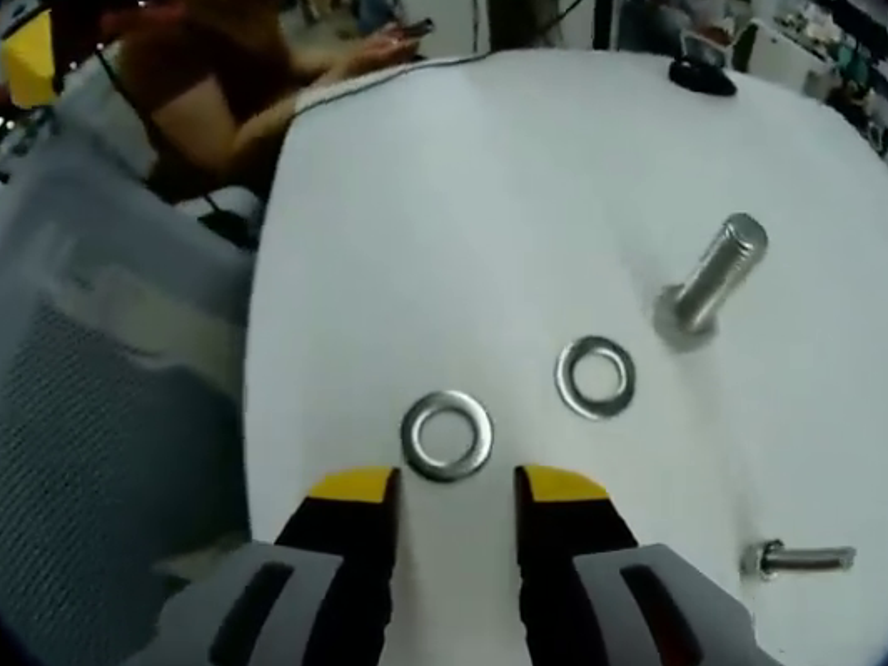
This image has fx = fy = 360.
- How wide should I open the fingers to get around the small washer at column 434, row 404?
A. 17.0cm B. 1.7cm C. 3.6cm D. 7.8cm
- C.
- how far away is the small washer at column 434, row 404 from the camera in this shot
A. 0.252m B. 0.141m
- B.
